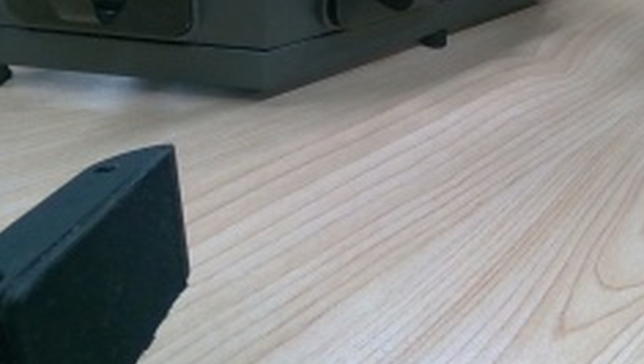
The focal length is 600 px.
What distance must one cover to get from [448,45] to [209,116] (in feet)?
0.542

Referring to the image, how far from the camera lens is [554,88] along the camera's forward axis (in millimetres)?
335

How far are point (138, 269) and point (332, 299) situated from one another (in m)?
0.136

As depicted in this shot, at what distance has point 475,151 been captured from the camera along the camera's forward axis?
0.932 feet

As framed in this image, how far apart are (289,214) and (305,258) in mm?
25

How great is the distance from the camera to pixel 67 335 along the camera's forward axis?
6.9 centimetres

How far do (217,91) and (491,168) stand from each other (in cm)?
14.8

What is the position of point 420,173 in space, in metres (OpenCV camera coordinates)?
(0.046, -0.004, 0.269)

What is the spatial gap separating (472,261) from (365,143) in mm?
86

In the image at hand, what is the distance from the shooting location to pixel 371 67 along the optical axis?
1.136 feet

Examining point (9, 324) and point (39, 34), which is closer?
point (9, 324)

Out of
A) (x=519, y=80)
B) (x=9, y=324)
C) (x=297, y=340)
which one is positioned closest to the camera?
(x=9, y=324)

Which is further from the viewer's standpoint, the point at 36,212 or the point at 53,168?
the point at 53,168

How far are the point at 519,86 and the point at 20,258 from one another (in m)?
0.313

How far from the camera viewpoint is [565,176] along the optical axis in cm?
27.0

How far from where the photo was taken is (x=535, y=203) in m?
0.254

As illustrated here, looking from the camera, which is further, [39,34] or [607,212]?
[39,34]

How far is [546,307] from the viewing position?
211 mm

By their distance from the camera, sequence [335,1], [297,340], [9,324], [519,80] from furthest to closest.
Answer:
[519,80], [335,1], [297,340], [9,324]

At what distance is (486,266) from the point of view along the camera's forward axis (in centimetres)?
22.6

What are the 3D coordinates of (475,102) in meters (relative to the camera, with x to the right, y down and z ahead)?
(0.085, -0.044, 0.319)

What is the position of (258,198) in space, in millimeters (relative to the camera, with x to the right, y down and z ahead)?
(-25, 6, 255)

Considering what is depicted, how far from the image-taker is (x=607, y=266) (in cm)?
22.5
